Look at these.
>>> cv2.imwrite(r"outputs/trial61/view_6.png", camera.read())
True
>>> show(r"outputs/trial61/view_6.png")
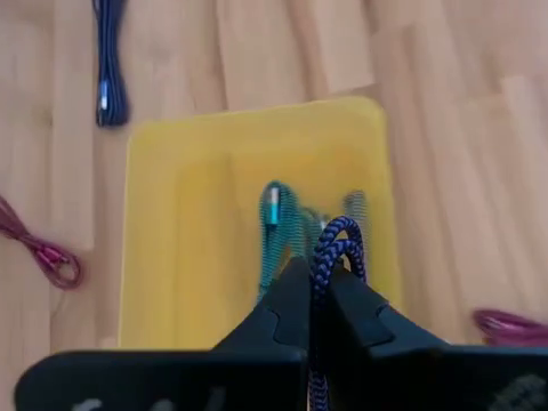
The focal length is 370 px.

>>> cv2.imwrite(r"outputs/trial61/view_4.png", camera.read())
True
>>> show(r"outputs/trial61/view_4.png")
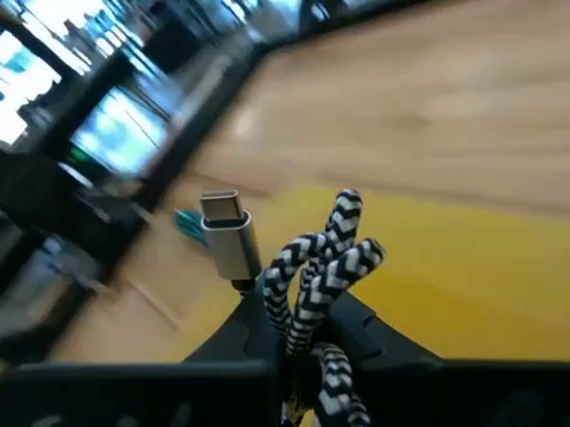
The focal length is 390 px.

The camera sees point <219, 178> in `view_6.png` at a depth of thirty-three centimetres.
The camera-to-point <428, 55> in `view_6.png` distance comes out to thirty-two centimetres.
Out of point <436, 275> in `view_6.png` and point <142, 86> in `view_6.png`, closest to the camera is point <436, 275> in `view_6.png`.
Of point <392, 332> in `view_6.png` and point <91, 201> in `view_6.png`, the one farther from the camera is point <91, 201> in `view_6.png`.
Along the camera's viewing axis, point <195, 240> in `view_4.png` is forty centimetres out.
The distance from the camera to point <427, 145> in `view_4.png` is twenty-eight centimetres.
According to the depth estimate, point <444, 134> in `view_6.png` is thirty centimetres from the camera.
